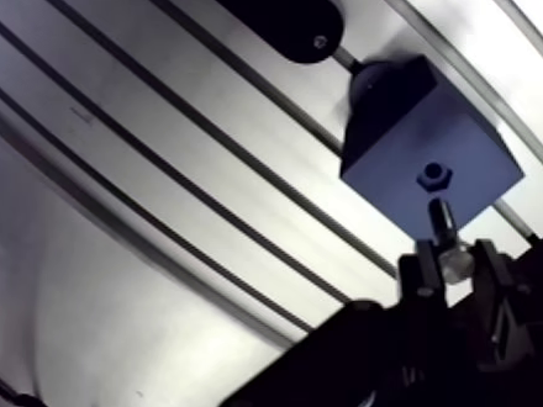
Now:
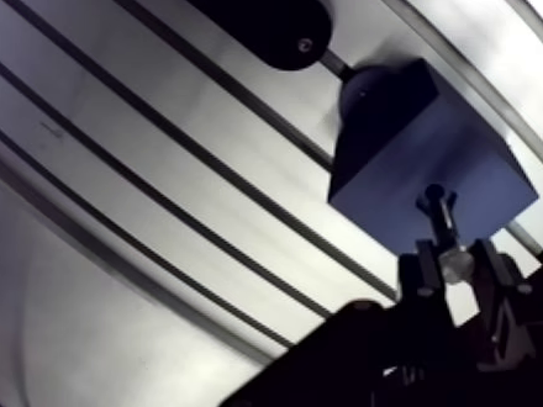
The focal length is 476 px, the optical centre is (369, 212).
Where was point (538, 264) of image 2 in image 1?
[528, 246]
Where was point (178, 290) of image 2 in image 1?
[194, 267]
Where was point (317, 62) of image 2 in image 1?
[330, 57]
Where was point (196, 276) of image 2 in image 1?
[212, 254]
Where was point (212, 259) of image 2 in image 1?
[228, 237]
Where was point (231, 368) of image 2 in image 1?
[241, 343]
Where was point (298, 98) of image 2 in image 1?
[312, 88]
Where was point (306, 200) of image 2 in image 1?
[318, 183]
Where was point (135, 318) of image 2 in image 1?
[151, 294]
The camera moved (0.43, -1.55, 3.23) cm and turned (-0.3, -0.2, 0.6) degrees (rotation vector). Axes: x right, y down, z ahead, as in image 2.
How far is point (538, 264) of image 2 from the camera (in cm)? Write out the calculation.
In image 1: (528, 246)
Lens distortion: too large to triangulate
Depth ≈ 33.3 cm
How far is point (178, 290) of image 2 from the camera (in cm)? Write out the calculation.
In image 1: (194, 267)
Lens distortion: too large to triangulate
Depth ≈ 35.2 cm
